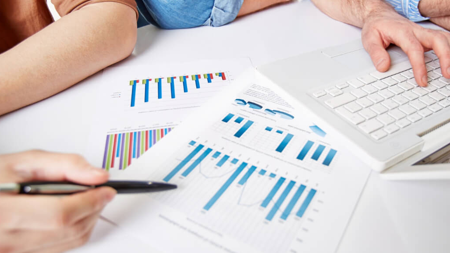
which one is more distant the white laptop at pixel (405, 104) or the document with graphs at pixel (249, 197)
A: the white laptop
B: the document with graphs
Answer:
A
How far into the scene is the black pen at pixel (80, 187), counting from the camera?
A: 52.3 centimeters
B: 28.6 centimeters
Answer:
B
